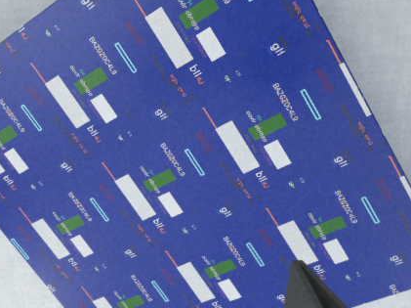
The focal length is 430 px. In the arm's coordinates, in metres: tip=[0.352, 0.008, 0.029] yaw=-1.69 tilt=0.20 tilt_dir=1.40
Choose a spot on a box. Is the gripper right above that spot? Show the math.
Box: pixel (179, 137)
Where the gripper would land: (170, 140)
Gap right in the image ≈ 0.004 m
Gap up in the image ≈ 0.002 m
Image right, in the arm's axes = (cos(yaw), sin(yaw)) = (cos(-1.69), sin(-1.69)) = (-0.119, -0.993)
Image up, in the arm's axes = (-sin(yaw), cos(yaw)) = (0.993, -0.119)
Move = gap right × image right + gap up × image up = 0.004 × (-0.119, -0.993) + 0.002 × (0.993, -0.119) = (0.002, -0.004) m
Goal = tip + move = (0.352, 0.008) + (0.002, -0.004) = (0.354, 0.004) m
Distance to move = √(0.002² + (-0.004)²) = 0.004 m
Lined up (within 0.02 m)? 0.004 < 0.02, so yes
